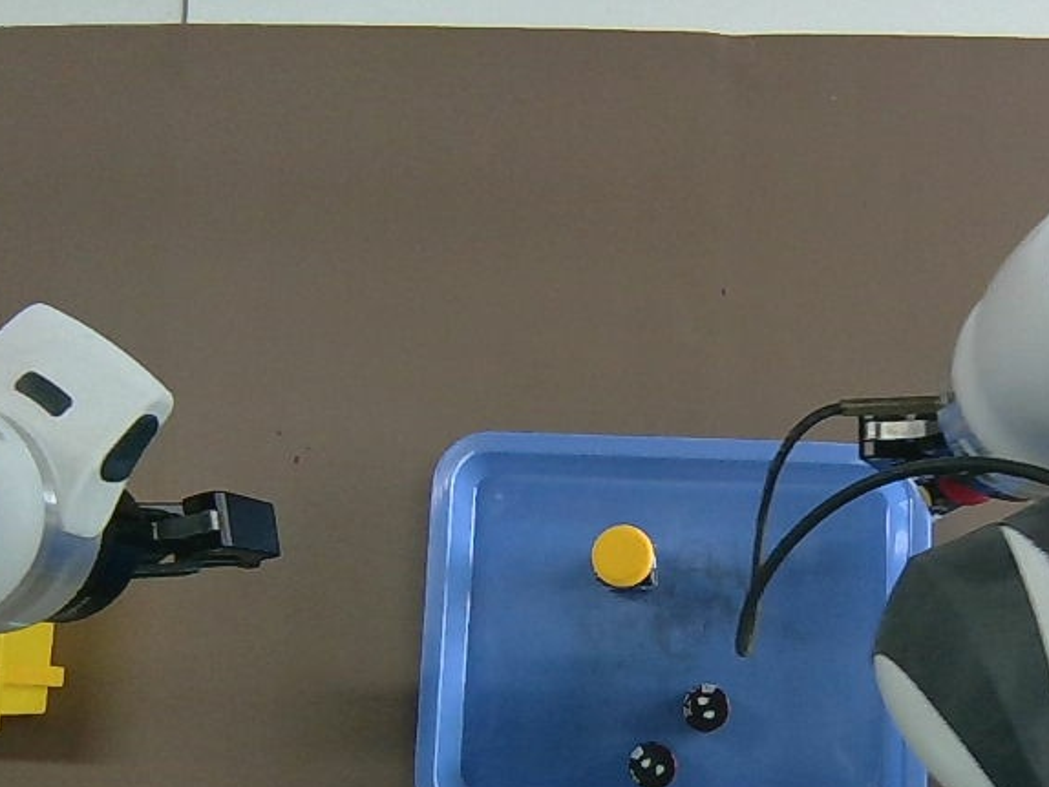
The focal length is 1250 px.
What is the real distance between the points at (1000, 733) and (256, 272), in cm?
69.6
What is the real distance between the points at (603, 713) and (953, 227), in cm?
41.9
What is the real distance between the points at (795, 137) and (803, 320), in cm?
13.2
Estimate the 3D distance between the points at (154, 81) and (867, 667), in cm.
65.1
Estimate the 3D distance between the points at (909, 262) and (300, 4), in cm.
47.7
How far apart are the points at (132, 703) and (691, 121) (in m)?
0.56
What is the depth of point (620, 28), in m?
0.90
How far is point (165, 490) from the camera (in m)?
0.85
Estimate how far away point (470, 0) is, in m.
0.91
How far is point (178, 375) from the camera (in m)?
0.87
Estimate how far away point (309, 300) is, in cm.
88.3
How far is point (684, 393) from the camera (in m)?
0.88
